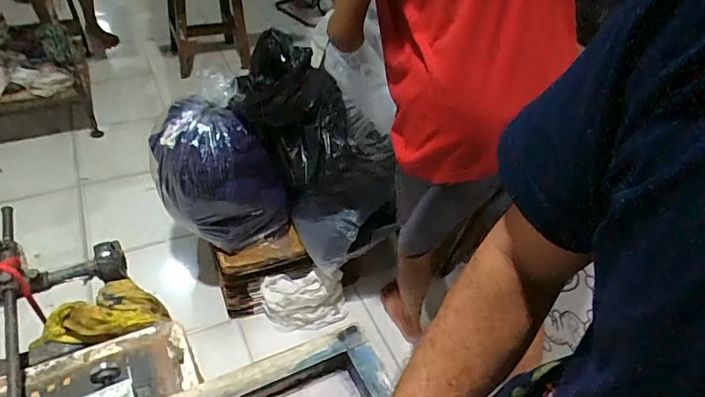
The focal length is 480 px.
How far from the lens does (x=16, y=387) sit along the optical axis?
55.9 centimetres

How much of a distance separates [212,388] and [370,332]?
104.9 centimetres

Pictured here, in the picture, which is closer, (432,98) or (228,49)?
(432,98)

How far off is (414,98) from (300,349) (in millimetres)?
509

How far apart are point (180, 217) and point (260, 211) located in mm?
218

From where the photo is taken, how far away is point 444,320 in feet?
1.394

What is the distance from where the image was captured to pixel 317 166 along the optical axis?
1351 mm

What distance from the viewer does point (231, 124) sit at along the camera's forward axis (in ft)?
4.202

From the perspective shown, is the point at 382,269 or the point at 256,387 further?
the point at 382,269

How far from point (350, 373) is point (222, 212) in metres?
0.817

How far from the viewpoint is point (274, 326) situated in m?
1.524

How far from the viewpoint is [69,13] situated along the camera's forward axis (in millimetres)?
2258

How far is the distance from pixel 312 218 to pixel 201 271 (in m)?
0.521

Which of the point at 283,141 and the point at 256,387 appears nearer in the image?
the point at 256,387

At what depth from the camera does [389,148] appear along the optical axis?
1.391 metres

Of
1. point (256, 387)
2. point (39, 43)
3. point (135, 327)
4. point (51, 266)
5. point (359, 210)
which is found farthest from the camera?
point (39, 43)

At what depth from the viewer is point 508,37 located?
79.5 cm

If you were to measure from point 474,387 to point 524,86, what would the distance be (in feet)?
2.011

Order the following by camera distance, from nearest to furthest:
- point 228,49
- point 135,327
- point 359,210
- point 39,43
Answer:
point 135,327 → point 359,210 → point 39,43 → point 228,49

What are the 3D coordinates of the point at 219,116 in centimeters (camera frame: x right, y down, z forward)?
(-35.8, -22.0, 129.2)

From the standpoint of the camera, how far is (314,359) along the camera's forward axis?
2.013 ft

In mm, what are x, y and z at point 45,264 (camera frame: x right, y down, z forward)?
(-1039, 224, 1622)

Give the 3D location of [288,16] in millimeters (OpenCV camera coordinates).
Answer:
(-351, -1000, 2640)
